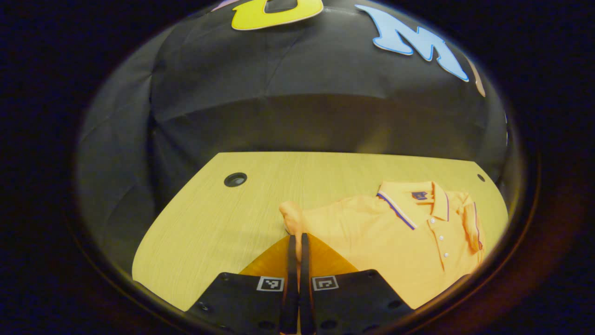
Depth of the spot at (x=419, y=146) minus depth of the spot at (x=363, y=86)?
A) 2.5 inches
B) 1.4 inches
A
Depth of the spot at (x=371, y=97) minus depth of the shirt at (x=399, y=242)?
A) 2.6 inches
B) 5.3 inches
B
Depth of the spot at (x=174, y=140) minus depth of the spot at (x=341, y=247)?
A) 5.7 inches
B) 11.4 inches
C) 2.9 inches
B
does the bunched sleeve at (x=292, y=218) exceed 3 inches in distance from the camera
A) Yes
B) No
A
